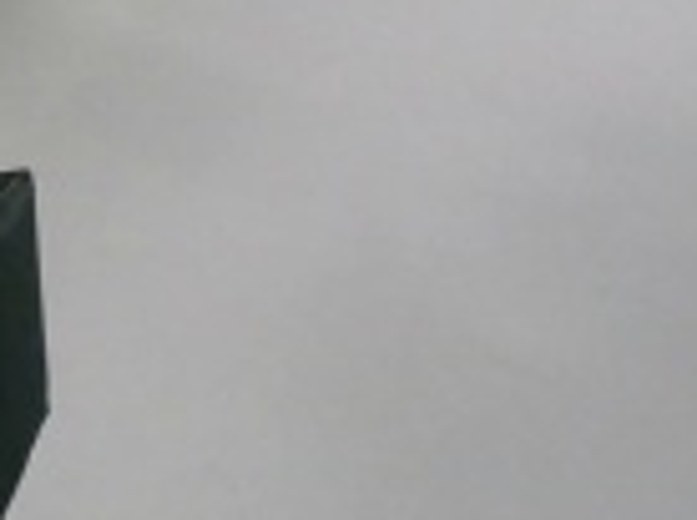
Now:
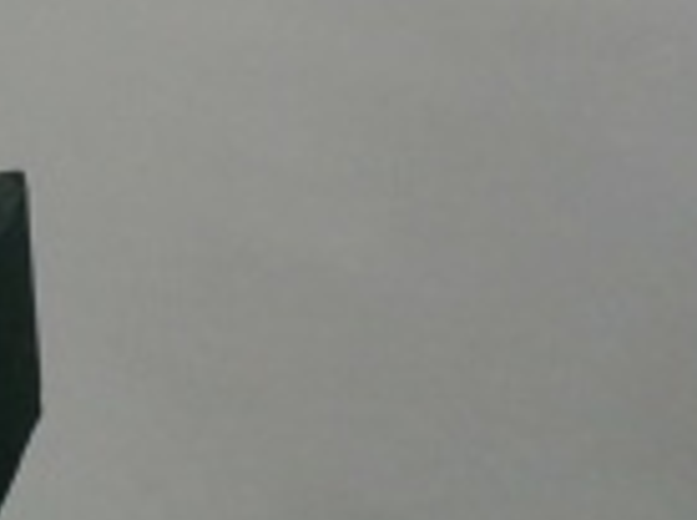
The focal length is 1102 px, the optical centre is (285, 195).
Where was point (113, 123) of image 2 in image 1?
[350, 305]
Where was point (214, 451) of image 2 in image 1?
out of view
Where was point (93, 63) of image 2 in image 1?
[330, 247]
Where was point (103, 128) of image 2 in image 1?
[341, 309]
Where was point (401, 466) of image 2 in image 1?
out of view
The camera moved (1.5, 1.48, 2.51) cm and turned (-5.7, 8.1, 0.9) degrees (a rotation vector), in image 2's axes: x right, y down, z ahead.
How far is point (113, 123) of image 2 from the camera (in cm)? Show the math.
Match in image 1: (350, 305)
Lens distortion: small
With the camera's turn undone = (350, 305) rotated by (5.7, -8.1, -0.9) degrees = (195, 195)
Parallax in x = 195 − 113 = 82 px
Pixels from centre = 195 − 285 = -90 px
Depth = (focal length × move right − pixels from centre × move ahead) / parallax = (1102 × 1.5 − (-90) × 2.51) / 82 = (1653 − (-225.9)) / 82 = 1878.9 / 82 = 22.9 cm
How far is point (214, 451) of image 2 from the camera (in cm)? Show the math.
Match in image 1: out of view, so can't triangulate
Depth ≈ 18.7 cm
